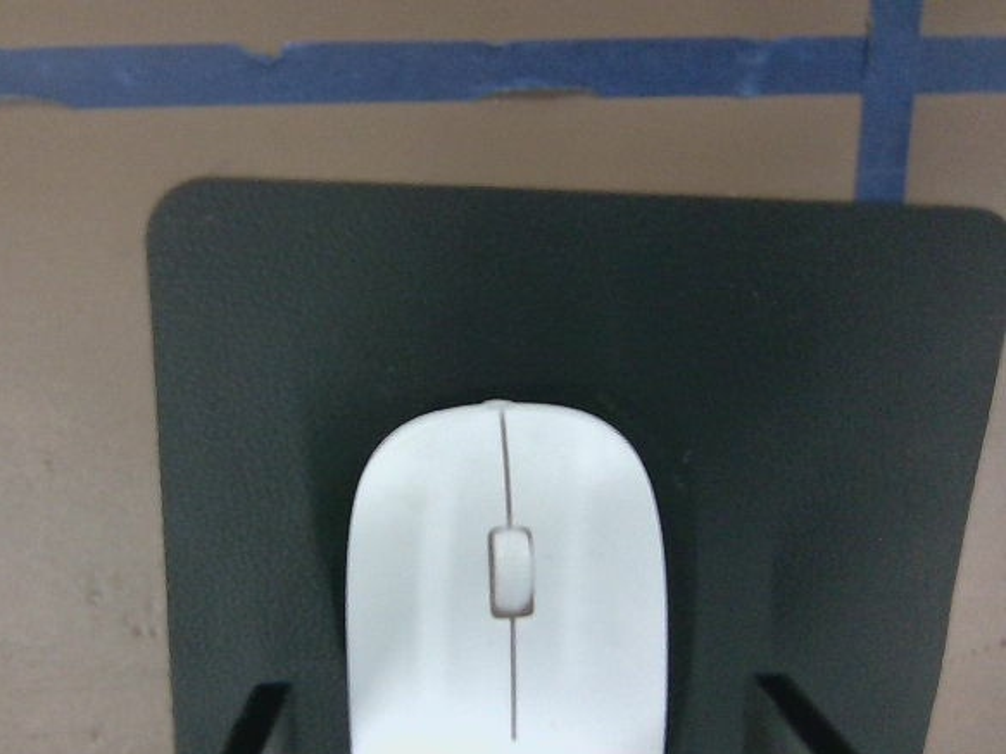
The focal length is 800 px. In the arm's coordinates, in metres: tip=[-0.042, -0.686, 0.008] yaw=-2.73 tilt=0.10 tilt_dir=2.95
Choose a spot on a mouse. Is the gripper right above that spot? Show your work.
Mouse: at (508, 596)
Spot straight below the gripper: (516, 702)
Gap right in the image ≈ -0.004 m
Gap up in the image ≈ 0.029 m
Image right, in the arm's axes = (cos(yaw), sin(yaw)) = (cos(-2.73), sin(-2.73)) = (-0.916, -0.400)
Image up, in the arm's axes = (-sin(yaw), cos(yaw)) = (0.400, -0.916)
Move = gap right × image right + gap up × image up = -0.004 × (-0.916, -0.400) + 0.029 × (0.400, -0.916) = (0.015, -0.025) m
New position = tip + move = (-0.042, -0.686) + (0.015, -0.025) = (-0.027, -0.711) m
Distance to move = √(0.015² + (-0.025)²) = 0.029 m
Lined up (within 0.02 m)? 0.029 ≥ 0.02, so no
